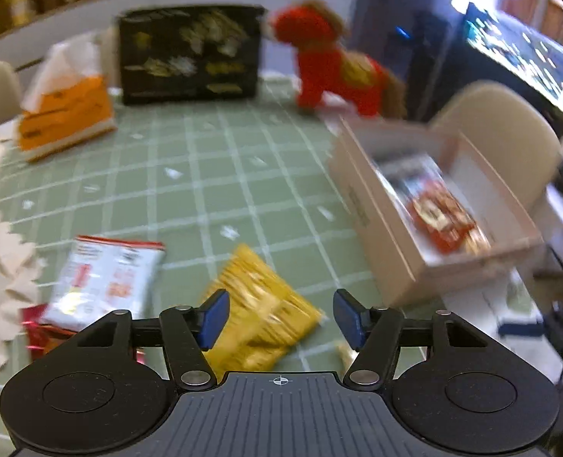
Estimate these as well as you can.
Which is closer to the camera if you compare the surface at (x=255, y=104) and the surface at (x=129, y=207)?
surface at (x=129, y=207)

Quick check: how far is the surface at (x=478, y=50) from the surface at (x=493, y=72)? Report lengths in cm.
19.3

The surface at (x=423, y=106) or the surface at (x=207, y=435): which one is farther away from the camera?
surface at (x=423, y=106)

